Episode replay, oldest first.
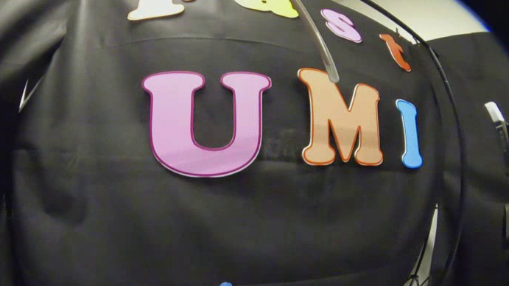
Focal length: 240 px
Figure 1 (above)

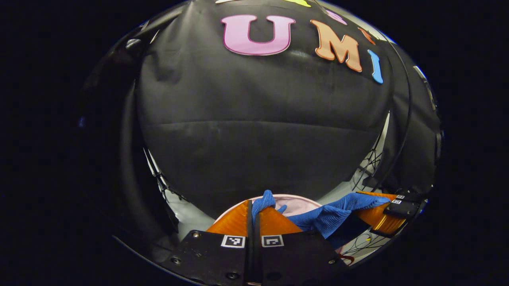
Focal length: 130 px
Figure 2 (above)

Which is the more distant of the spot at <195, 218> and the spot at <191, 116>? The spot at <195, 218> is the more distant one.
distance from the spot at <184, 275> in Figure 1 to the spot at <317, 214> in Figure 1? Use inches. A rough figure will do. My estimate is 15 inches.
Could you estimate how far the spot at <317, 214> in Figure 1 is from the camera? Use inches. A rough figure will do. It's about 23 inches away.
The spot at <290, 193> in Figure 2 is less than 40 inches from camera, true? yes
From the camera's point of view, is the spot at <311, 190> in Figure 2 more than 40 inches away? no
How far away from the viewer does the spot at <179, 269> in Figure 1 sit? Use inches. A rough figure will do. That's 17 inches.
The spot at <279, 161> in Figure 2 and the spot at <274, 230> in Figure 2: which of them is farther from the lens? The spot at <279, 161> in Figure 2 is further.
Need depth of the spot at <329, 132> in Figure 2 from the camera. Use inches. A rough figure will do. The spot at <329, 132> in Figure 2 sits about 20 inches away.
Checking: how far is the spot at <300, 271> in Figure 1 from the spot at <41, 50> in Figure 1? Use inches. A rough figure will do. Just about 37 inches.
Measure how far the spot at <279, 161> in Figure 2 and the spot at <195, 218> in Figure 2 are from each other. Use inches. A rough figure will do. Close to 33 inches.
